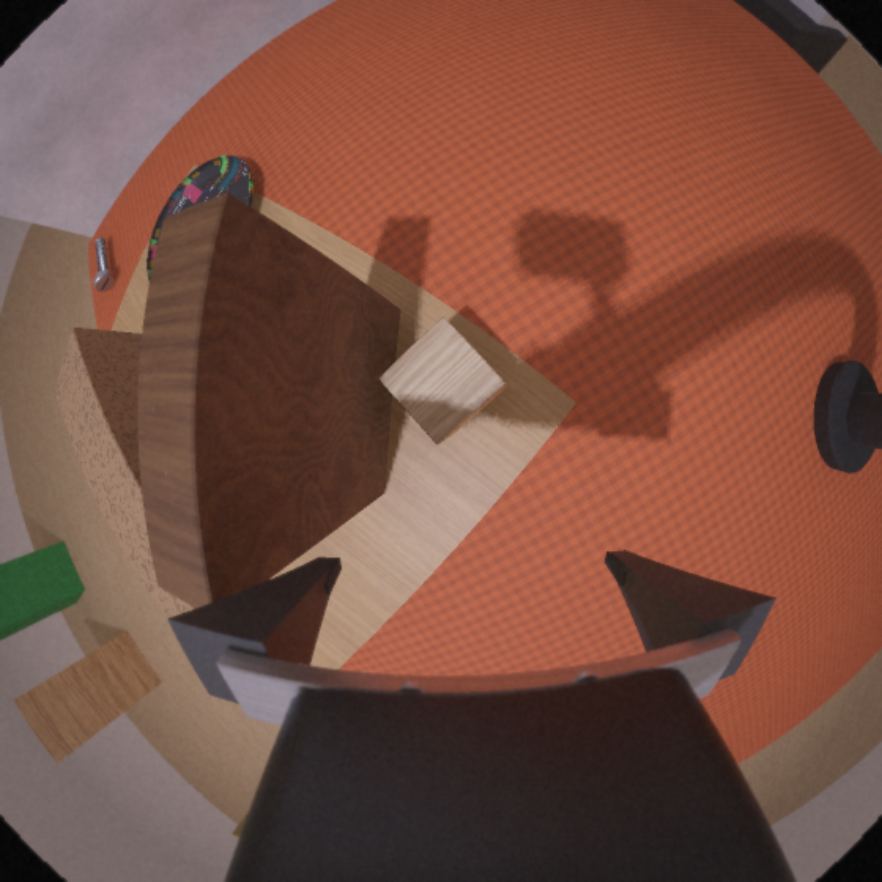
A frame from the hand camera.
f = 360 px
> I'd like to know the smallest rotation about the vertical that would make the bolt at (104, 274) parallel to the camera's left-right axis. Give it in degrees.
About 57°.
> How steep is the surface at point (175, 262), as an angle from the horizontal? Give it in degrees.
About 0°.
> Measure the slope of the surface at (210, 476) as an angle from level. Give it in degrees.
About 90°.
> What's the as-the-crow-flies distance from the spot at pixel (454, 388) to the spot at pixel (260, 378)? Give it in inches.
About 3.9 inches.
